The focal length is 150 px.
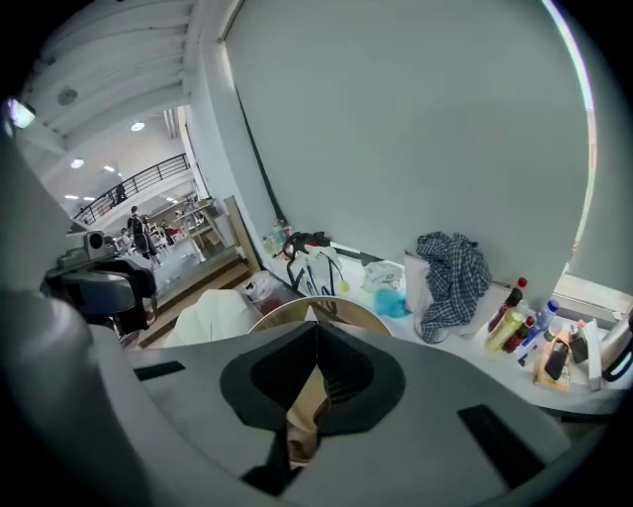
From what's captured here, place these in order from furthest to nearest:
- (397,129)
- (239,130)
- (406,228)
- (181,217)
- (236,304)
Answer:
(181,217), (239,130), (236,304), (406,228), (397,129)

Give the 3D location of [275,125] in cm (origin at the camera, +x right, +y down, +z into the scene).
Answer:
(-27.1, -79.5, 77.3)

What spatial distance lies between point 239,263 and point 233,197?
106.7cm

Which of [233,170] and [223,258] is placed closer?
[233,170]

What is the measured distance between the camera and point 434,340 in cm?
39.3

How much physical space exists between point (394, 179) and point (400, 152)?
99mm

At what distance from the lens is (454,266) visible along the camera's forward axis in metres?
0.304

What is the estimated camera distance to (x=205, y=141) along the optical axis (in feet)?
4.198

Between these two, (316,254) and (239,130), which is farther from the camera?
(239,130)

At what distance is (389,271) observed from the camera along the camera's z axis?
0.622 metres

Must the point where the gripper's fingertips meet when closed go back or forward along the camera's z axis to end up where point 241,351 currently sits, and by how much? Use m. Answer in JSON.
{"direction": "back", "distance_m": 0.055}

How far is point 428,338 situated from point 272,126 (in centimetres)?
136.4

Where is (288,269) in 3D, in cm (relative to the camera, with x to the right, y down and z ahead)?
(-22.1, 14.8, 109.7)

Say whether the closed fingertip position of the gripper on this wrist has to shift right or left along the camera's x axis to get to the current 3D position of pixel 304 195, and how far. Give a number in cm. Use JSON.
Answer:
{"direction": "left", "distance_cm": 8.3}

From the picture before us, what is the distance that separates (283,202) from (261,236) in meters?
0.364

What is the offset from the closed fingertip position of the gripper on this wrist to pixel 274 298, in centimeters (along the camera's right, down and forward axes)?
(-31.2, 30.3, 93.7)

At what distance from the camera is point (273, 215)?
52.49 inches

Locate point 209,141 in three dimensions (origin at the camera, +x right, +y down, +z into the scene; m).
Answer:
(-1.139, -1.139, 1.152)

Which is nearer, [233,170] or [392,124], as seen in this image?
[392,124]

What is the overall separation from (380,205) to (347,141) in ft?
0.967

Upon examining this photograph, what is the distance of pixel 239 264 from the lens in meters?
2.029

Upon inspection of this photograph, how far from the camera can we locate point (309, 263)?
2.757 ft

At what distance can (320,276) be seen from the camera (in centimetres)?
82.7

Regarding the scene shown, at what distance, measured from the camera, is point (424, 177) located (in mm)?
391

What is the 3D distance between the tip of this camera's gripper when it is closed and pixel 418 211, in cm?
54.1

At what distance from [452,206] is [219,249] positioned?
10.085 feet

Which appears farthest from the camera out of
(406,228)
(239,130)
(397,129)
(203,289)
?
(203,289)
